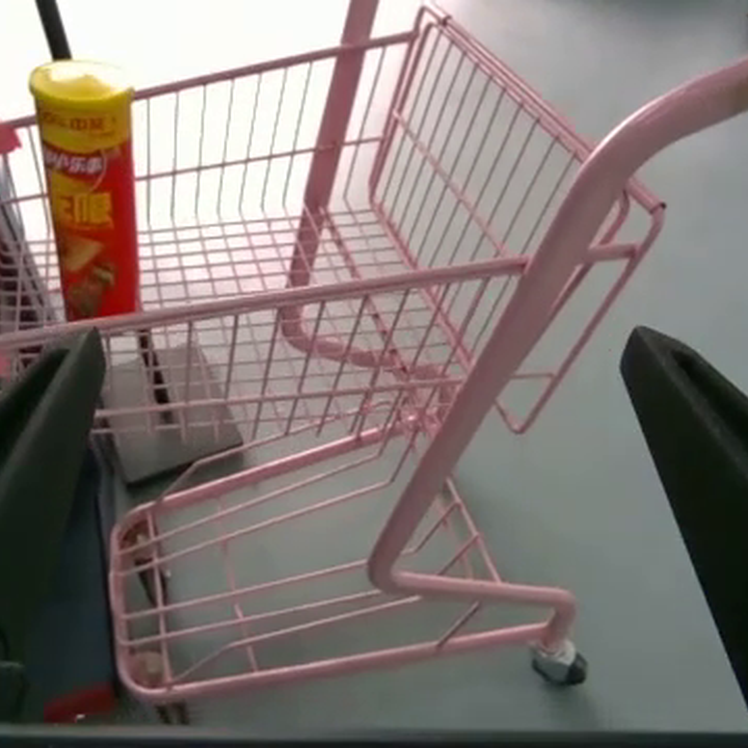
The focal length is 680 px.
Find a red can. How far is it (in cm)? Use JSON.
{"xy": [86, 192], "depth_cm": 48.7}
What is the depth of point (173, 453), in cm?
120.1
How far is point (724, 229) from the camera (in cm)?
174.2
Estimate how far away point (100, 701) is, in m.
0.87
